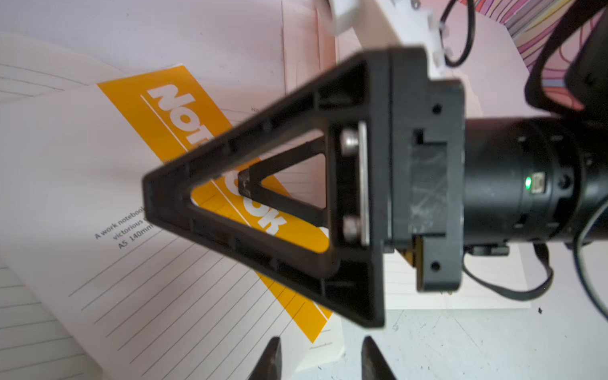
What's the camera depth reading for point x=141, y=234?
0.167 m
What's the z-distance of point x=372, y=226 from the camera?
0.071 m
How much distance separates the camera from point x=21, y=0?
0.191 m
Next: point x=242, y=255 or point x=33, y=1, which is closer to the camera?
point x=242, y=255
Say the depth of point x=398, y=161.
0.070 m
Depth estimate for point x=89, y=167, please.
0.169 m
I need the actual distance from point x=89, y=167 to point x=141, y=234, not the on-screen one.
0.048 m
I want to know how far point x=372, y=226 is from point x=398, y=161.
0.018 m
